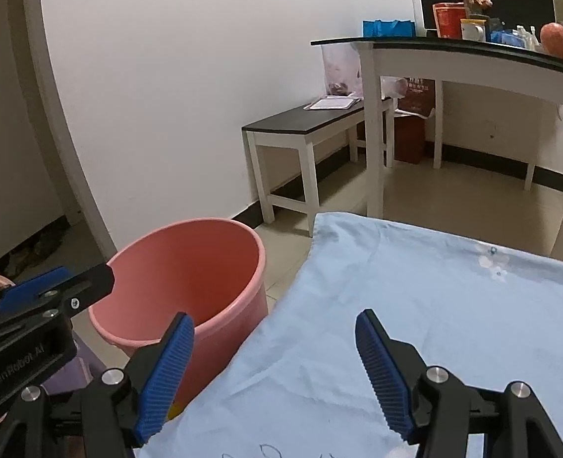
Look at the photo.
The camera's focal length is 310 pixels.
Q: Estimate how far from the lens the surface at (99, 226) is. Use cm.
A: Roughly 87.9 cm.
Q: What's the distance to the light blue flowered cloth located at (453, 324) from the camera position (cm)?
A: Roughly 25.3 cm.
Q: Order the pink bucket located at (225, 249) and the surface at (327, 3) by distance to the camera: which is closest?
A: The pink bucket located at (225, 249).
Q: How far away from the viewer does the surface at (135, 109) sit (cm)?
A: Roughly 80.8 cm.
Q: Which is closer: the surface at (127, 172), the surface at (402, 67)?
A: The surface at (402, 67).
